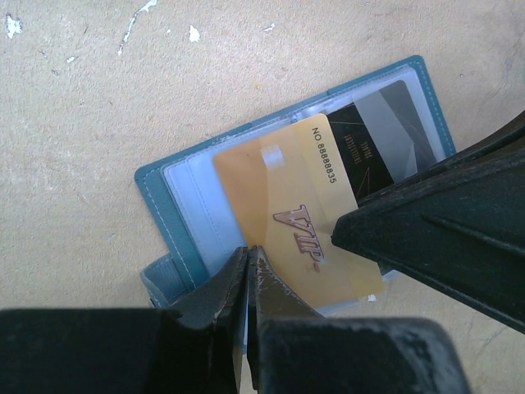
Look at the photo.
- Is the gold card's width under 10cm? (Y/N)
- Y.
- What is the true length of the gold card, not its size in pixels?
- 8.5cm.
